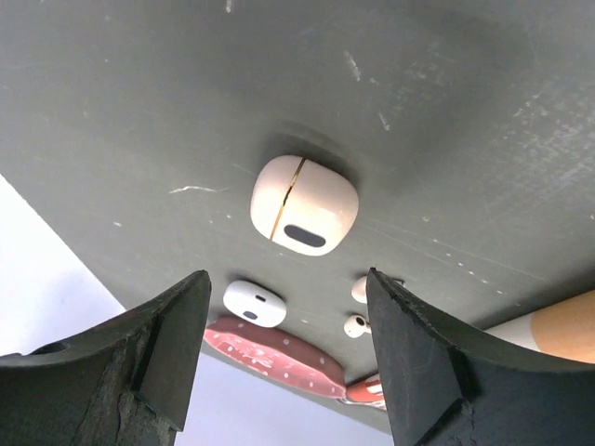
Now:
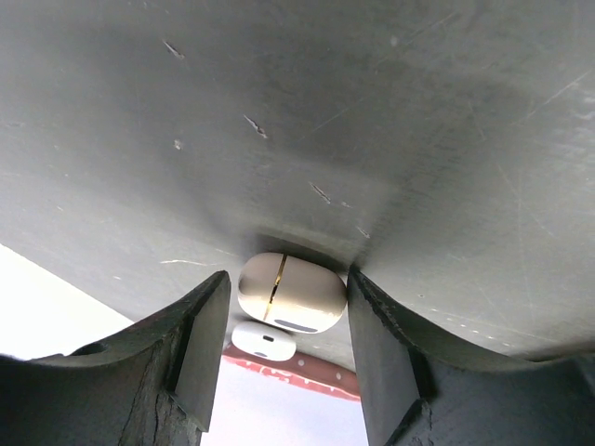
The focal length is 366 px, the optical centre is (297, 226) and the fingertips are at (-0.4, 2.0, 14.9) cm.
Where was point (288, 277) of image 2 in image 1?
[305, 175]
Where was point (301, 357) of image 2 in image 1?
[287, 336]
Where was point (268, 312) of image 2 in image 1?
[279, 217]
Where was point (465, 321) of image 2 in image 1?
[463, 256]
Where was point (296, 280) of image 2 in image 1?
[312, 178]
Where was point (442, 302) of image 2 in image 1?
[446, 229]
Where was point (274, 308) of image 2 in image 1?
[286, 211]
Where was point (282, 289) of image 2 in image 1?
[296, 190]
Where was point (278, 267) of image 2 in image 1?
[295, 169]
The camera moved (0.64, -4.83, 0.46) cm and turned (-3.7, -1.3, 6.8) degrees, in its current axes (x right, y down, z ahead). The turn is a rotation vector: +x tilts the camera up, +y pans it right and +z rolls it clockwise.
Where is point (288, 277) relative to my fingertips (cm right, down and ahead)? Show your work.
Match in image 1: (305, 175)
Lens distortion: small
Without the rotation = (305, 175) rotated by (3.7, 1.3, -6.8) degrees = (306, 150)
Parallax in y = 150 − 277 = -127 px
Pixels from centre = 150 − 226 = -76 px
Depth = (focal length × move down − pixels from centre × move ahead) ÷ parallax = (366 × (-4.83) − (-76) × 0.46) ÷ (-127) = (-1767.78 − (-34.96)) ÷ (-127) = -1732.82 ÷ (-127) = 13.6 cm
Right of the camera = (x − centre x) × depth ÷ focal length = (288 − 297) × 13.6 ÷ 366 = -0.3 cm
Down from the camera = (y − centre y) × depth ÷ focal length = (277 − 226) × 13.6 ÷ 366 = 1.9 cm
Offset = (right, down, depth) − fingertips = (-0.3, 1.9, 13.6) − (-0.4, 2.0, 14.9) = (0.1, -0.1, -1.3) cm
Between the fingers? yes
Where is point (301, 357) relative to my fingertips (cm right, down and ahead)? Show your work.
Match in image 1: (287, 336)
Lens distortion: small
Without the rotation = (287, 336) rotated by (3.7, 1.3, -6.8) degrees = (307, 311)
Parallax in y = 311 − 357 = -46 px
Pixels from centre = 311 − 226 = 85 px
Depth = (focal length × move down − pixels from centre × move ahead) ÷ parallax = (366 × (-4.83) − 85 × 0.46) ÷ (-46) = (-1767.78 − 39.1) ÷ (-46) = -1806.88 ÷ (-46) = 39.3 cm
Right of the camera ≈ 0.5 cm
Down from the camera ≈ 14.2 cm
Offset = (right, down, depth) − fingertips = (0.5, 14.2, 39.3) − (-0.4, 2.0, 14.9) = (0.9, 12.2, 24.4) cm
Between the fingers? no
